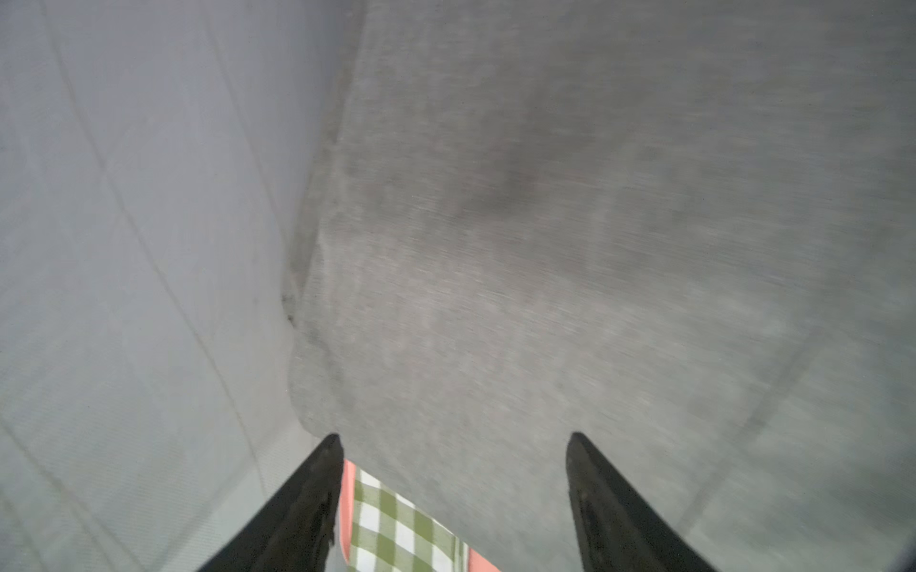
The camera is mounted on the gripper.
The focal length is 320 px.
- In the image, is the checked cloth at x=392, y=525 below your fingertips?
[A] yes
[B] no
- A
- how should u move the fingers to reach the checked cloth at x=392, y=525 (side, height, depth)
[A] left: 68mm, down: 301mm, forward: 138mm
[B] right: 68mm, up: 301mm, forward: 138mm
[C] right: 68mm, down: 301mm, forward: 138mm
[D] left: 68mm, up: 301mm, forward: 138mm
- A
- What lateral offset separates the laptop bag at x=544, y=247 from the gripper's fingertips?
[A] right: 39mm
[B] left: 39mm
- A
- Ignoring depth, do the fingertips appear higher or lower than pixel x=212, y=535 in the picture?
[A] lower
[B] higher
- B
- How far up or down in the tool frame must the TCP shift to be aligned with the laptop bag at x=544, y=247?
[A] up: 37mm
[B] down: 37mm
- A
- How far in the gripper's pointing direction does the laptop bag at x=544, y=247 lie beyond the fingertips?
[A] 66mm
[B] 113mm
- A
